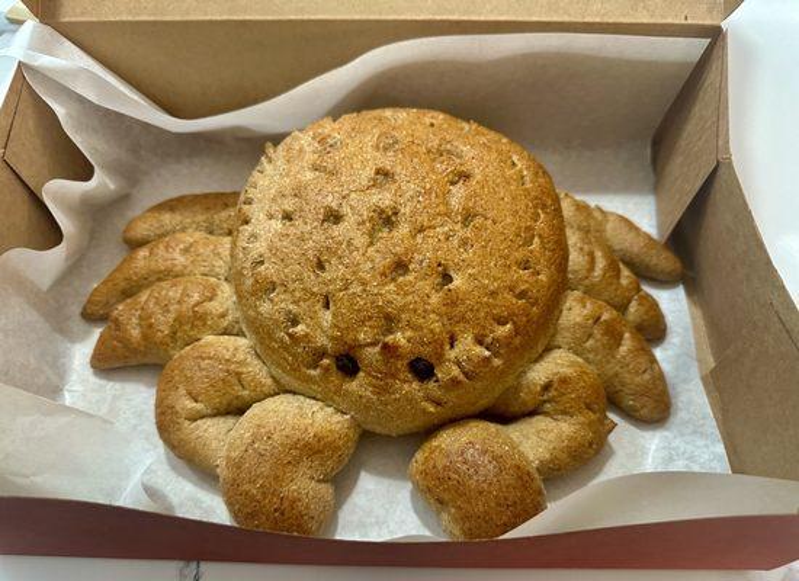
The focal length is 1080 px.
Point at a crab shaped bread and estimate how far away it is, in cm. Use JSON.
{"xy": [388, 318], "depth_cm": 46.0}
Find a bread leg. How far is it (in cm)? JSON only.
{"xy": [513, 451], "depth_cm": 46.9}
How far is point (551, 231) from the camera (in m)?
0.48
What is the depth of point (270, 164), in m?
0.50
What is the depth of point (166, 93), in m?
0.56
